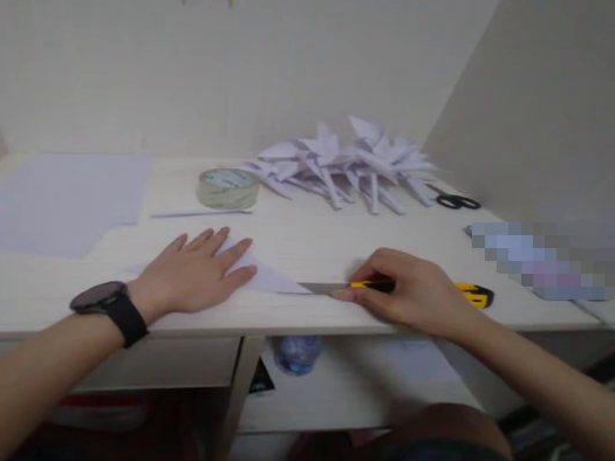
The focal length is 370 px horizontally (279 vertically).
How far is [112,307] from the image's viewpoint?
0.261 metres

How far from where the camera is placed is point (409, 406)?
647 mm

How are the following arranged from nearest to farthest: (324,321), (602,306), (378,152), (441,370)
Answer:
(324,321) < (602,306) < (378,152) < (441,370)

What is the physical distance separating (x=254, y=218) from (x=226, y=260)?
12.9cm

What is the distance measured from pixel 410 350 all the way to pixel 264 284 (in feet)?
1.398

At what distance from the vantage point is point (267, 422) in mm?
565

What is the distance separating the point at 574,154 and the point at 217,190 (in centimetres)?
45.5

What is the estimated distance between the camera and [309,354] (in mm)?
640

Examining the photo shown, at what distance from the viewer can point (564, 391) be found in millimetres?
322

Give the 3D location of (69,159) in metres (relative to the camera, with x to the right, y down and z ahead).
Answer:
(-0.412, -0.163, 0.557)

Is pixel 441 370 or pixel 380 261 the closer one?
pixel 380 261

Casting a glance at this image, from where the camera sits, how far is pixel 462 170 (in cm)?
68.4

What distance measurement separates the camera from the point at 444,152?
2.359 feet

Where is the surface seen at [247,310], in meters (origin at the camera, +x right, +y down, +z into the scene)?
(-0.061, 0.101, 0.356)

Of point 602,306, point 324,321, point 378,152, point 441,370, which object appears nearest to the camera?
point 324,321

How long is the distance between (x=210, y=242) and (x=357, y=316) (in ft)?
0.611

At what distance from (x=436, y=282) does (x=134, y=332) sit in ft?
0.862

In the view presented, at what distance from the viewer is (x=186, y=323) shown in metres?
0.329

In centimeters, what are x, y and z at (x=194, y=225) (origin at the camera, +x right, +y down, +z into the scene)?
(-14.9, -0.8, 46.4)

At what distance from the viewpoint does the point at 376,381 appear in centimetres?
65.9

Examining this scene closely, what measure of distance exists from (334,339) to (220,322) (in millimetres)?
378

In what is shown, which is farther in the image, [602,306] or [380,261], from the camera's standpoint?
[602,306]
